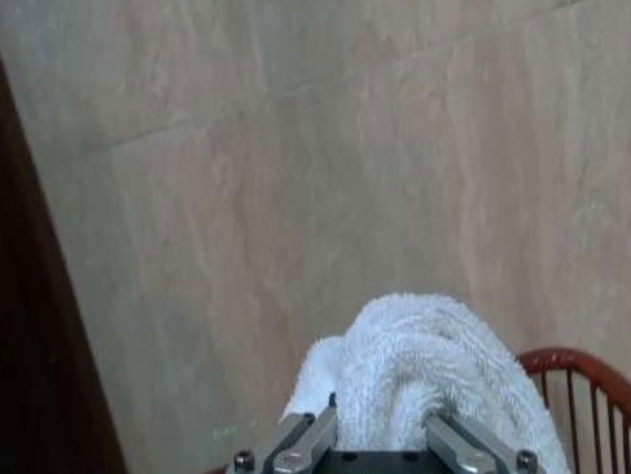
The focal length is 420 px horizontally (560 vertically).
the surface at (588, 131) depth	40.1 cm
the towel at (410, 363) range from camera	15.9 cm
the surface at (183, 172) depth	41.0 cm
3D distance between the surface at (366, 121) and the towel at (410, 363)	27.1 cm
the surface at (366, 121) z distance from camera	40.2 cm
